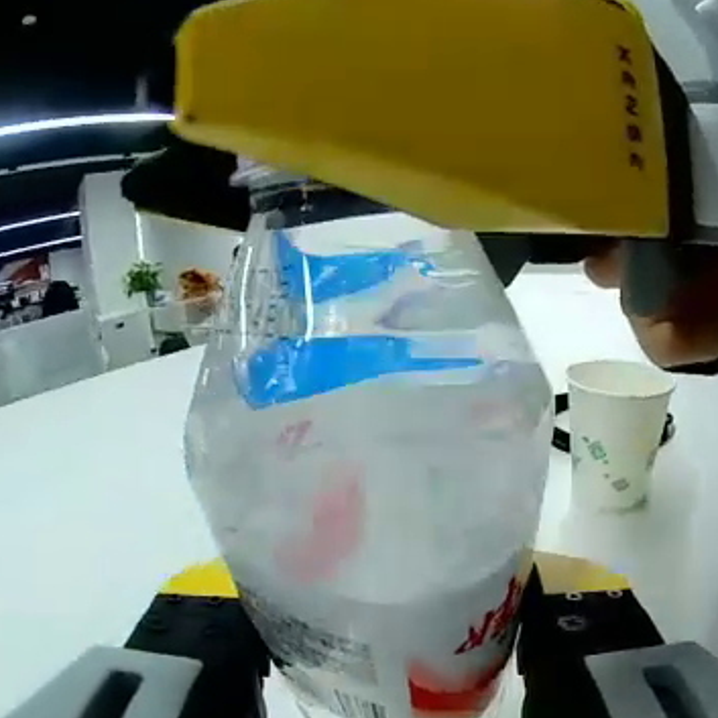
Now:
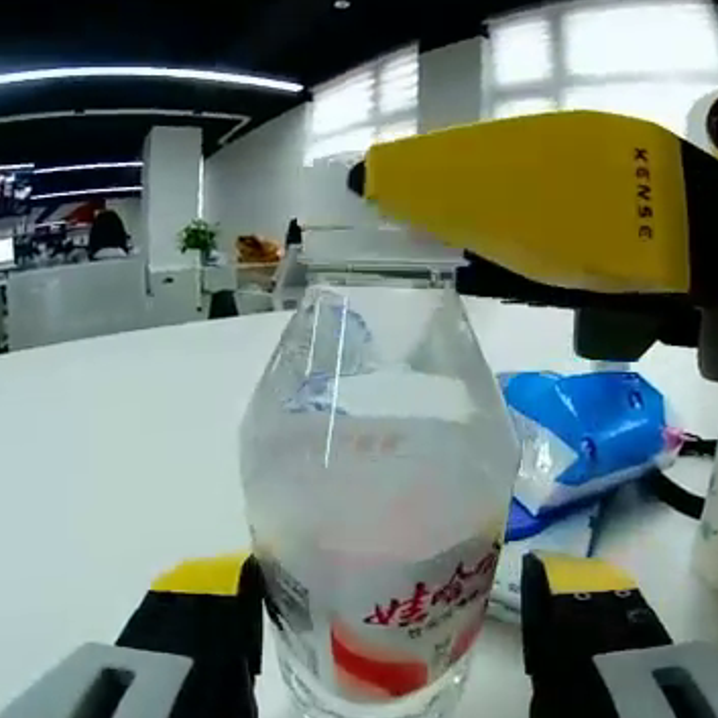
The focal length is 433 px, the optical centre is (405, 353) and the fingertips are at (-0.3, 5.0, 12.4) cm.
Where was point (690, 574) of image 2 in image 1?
[574, 505]
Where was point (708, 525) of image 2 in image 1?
[574, 455]
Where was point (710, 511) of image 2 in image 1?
[573, 442]
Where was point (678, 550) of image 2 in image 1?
[563, 485]
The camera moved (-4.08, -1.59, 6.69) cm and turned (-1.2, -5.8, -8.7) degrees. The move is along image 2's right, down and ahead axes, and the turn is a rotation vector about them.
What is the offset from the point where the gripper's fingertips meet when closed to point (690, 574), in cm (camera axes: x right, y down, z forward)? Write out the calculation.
Match in image 1: (574, 505)
Lens distortion: too large to triangulate
Estimated depth ≈ 18.3 cm
Right of the camera ≈ 16.3 cm
Down from the camera ≈ 12.6 cm
From the fingertips = (right, down, depth) - fingertips = (16.3, 12.6, 18.3) - (-0.3, 5.0, 12.4) = (16.6, 7.6, 5.9) cm
Between the fingers? no
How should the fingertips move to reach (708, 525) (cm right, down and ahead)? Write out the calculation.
Match in image 1: (574, 455)
Lens distortion: too large to triangulate
Estimated depth ≈ 17.6 cm
Right of the camera ≈ 16.3 cm
Down from the camera ≈ 9.2 cm
From the fingertips = (right, down, depth) - fingertips = (16.3, 9.2, 17.6) - (-0.3, 5.0, 12.4) = (16.6, 4.2, 5.2) cm
Between the fingers? no
